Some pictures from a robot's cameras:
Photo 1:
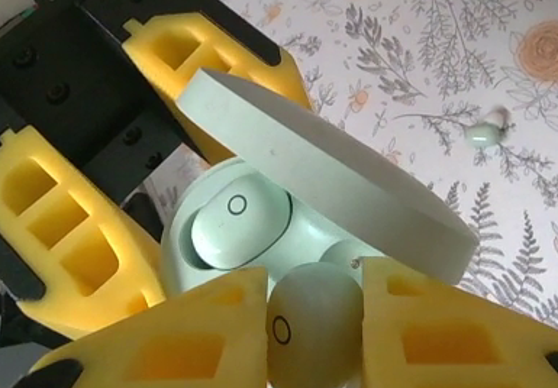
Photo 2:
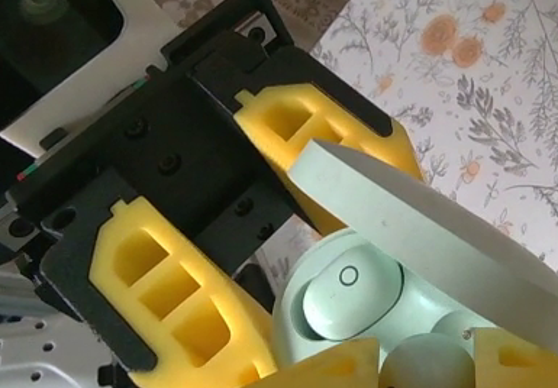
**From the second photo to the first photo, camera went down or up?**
down

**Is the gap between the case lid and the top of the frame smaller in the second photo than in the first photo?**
no

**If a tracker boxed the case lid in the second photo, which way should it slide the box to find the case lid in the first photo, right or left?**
left

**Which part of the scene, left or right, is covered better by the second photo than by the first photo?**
left

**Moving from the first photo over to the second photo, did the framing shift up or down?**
up

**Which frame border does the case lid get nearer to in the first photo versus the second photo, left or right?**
left

